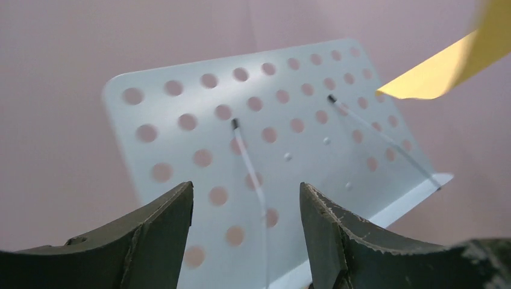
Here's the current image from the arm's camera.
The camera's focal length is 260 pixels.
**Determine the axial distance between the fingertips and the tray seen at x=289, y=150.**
Around 0.126 m.

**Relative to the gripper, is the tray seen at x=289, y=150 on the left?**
No.

